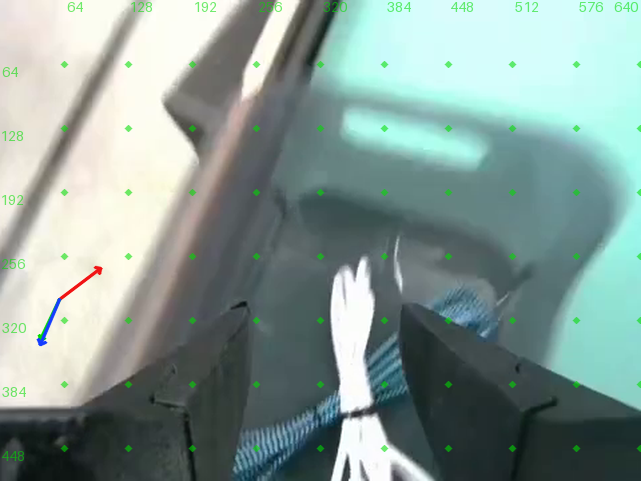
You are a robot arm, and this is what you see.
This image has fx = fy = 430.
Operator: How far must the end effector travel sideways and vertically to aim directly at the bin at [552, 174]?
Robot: Right: 119 millimeters / up: 16 millimeters
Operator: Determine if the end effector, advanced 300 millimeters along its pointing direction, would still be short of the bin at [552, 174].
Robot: No
